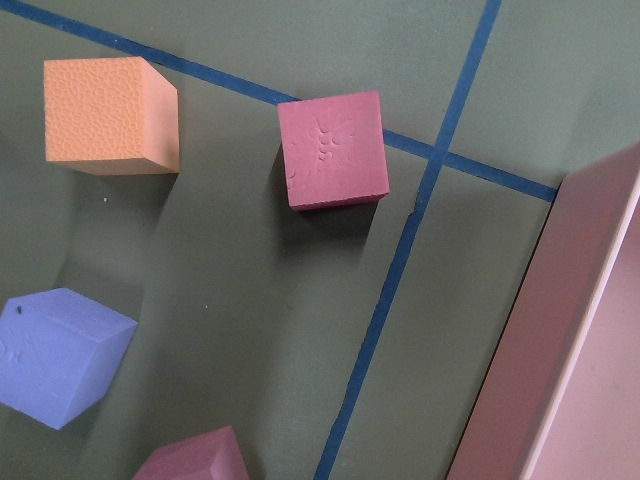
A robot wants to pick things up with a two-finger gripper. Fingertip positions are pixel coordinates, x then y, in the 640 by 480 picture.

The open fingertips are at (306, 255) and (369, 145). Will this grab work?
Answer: No

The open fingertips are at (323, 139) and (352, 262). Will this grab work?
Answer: No

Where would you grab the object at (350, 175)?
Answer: [[271, 166], [395, 149]]

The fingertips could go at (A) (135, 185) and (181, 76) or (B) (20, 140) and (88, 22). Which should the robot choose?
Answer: A

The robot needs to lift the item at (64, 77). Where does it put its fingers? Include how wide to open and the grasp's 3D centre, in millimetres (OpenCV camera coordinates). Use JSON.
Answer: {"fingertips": [[114, 55], [123, 189]], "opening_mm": 88, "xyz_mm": [-132, -76, 302]}

